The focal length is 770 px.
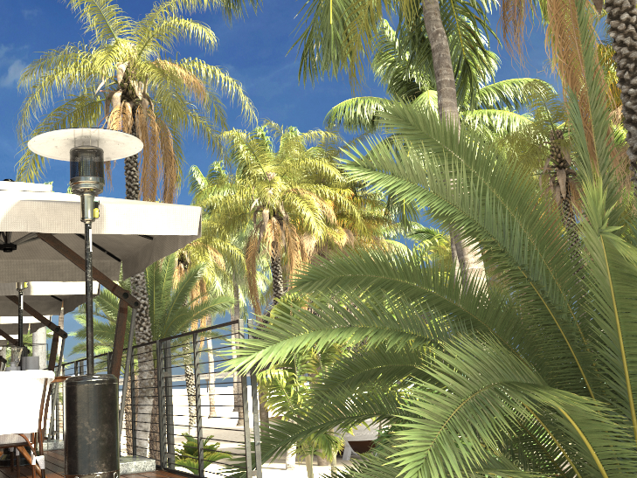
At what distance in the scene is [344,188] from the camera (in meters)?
30.7

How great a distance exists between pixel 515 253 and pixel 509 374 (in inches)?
43.9

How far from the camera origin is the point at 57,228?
16.5ft

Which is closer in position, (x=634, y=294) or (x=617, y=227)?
(x=617, y=227)

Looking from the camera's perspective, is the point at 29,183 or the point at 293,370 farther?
the point at 293,370

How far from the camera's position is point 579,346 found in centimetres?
477

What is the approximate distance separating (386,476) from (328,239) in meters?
19.4

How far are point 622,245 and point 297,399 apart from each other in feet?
37.4

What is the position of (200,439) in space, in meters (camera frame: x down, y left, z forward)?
(1.34, 0.79, 5.22)

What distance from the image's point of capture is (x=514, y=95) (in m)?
29.8

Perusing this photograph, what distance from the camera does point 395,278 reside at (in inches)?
229

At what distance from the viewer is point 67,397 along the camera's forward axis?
4388 millimetres

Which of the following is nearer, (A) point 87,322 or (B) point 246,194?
(A) point 87,322

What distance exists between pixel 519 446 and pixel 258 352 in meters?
1.93

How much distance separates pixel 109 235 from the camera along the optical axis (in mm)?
6780

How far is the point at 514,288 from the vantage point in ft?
19.6

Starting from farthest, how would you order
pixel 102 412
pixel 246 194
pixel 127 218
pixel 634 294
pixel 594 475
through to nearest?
pixel 246 194 > pixel 127 218 > pixel 594 475 > pixel 102 412 > pixel 634 294

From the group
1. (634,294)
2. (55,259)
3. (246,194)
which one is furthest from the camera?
(246,194)

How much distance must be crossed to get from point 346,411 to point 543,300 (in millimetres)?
1462

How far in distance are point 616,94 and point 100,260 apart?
50.2 ft

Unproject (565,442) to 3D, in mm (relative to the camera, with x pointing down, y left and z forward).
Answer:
(1282, -1556, 5004)

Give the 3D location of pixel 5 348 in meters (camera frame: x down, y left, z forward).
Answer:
(4.46, 12.77, 31.23)

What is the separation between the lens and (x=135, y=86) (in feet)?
65.2
